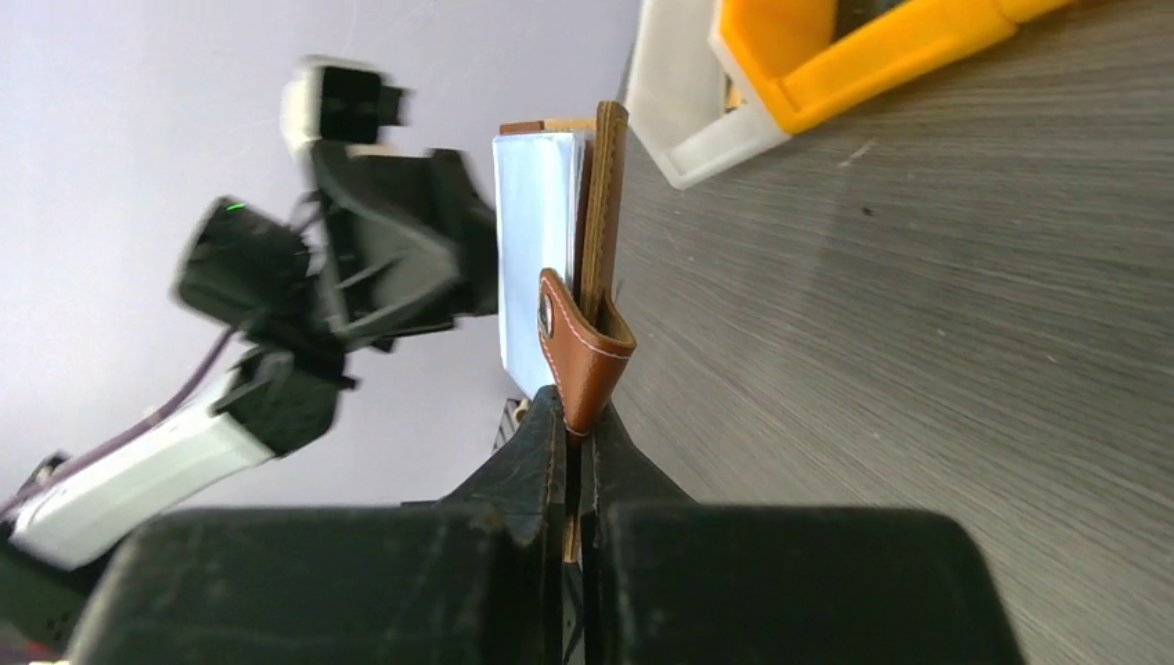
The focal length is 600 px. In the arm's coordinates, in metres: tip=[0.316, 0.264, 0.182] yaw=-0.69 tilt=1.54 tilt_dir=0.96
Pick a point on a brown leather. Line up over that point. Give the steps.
Brown leather: at (589, 349)
Where the gripper would land: (1013, 499)
Error right in the picture ≈ 0.039 m (measured parallel to the ground, though from here the point appears left of the landing spot)
Error up in the picture ≈ -0.012 m (measured parallel to the ground, though from here the point appears above the landing spot)
Picture right, in the arm's axes = (cos(yaw), sin(yaw)) = (cos(-0.69), sin(-0.69)) = (0.771, -0.637)
Picture up, in the arm's axes = (-sin(yaw), cos(yaw)) = (0.637, 0.771)
Move = error right × picture right + error up × picture up = 0.039 × (0.771, -0.637) + (-0.012) × (0.637, 0.771) = (0.022, -0.034) m
Goal = tip + move = (0.316, 0.264) + (0.022, -0.034) = (0.338, 0.230) m
Length of the move = √(0.022² + (-0.034)²) = 0.040 m
Lined up before the move (within 0.02 m)? 0.040 ≥ 0.02, so no
